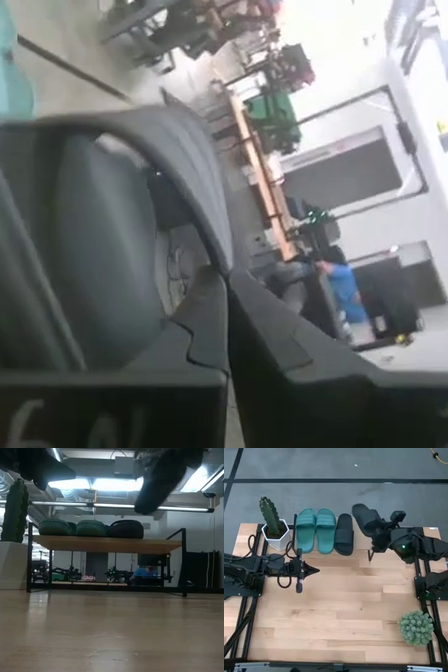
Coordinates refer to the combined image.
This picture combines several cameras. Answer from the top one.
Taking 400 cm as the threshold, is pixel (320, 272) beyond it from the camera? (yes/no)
No.
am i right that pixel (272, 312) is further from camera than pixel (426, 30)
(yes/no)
No.
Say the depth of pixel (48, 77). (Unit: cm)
Roughly 218 cm.
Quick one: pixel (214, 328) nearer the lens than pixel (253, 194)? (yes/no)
Yes.
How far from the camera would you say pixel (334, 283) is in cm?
Roughly 311 cm.
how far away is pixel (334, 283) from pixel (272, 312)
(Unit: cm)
Roughly 316 cm.
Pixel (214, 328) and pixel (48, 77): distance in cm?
Roughly 248 cm.
